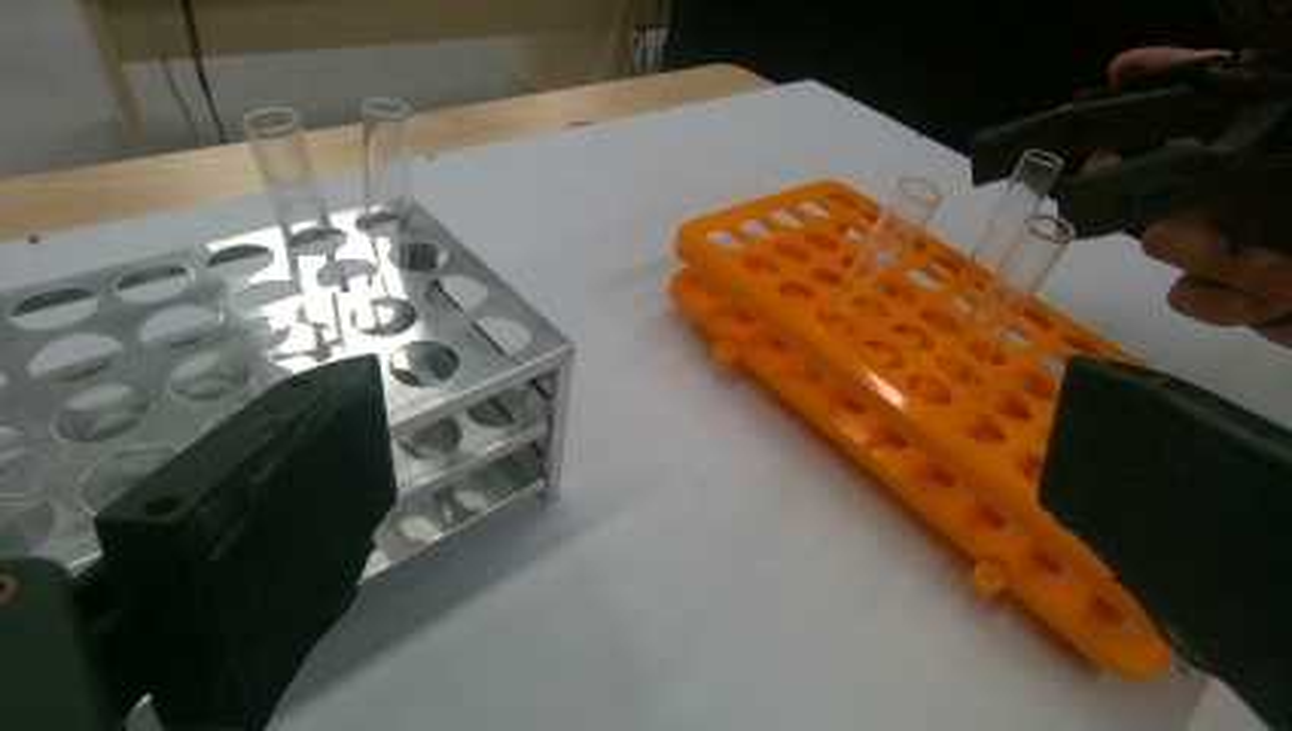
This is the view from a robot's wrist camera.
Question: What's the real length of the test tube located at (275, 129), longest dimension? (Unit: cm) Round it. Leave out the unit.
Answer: 4

